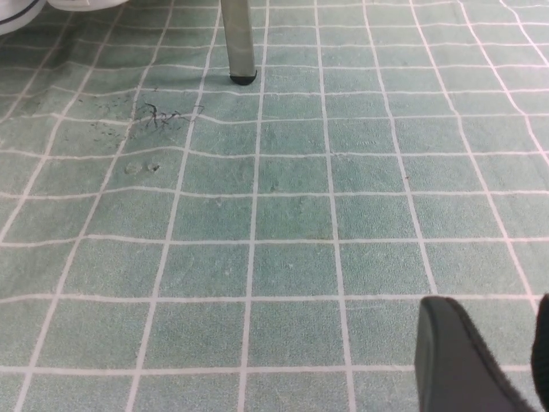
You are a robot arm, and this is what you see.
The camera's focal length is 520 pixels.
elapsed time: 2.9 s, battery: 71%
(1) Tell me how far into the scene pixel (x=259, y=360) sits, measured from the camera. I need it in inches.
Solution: About 10.3 inches from the camera.
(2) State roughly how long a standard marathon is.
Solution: About 42.2 km
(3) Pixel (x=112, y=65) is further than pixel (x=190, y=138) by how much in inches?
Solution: Around 3.8 inches deeper.
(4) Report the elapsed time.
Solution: 2.9 s
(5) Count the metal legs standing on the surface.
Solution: One
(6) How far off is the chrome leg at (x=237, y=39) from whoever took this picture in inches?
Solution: Estimated at 17.2 inches.
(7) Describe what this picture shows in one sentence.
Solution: A green surface with a grid of pale lines, with a metal leg and parts of white objects at the top, dark marks at the upper left, and dark gripper fingers at the lower right.
